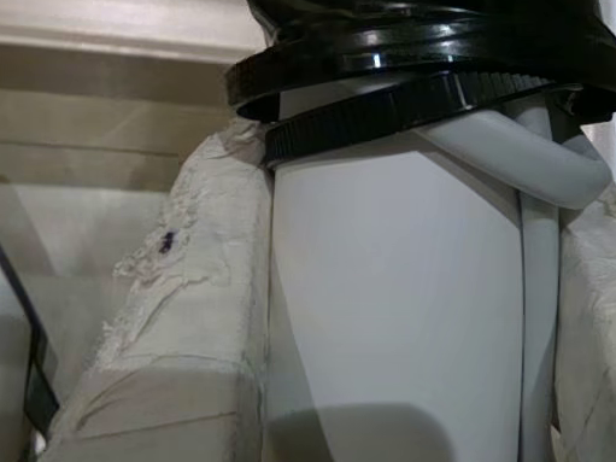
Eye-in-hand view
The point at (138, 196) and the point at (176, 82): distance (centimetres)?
34.7 centimeters.
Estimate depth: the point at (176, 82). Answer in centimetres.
85.2 centimeters.
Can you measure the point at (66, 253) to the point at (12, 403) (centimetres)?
29.2 centimeters.
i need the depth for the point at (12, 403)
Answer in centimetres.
89.4 centimeters.
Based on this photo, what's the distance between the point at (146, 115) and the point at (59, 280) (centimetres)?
27.1 centimeters.
